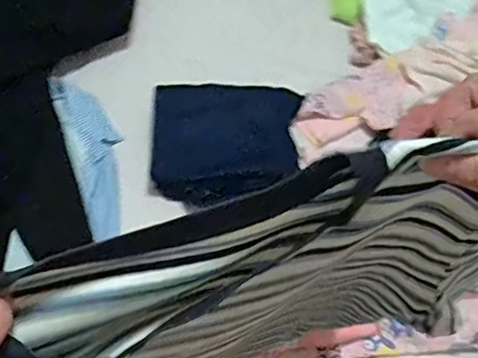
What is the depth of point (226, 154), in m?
0.936
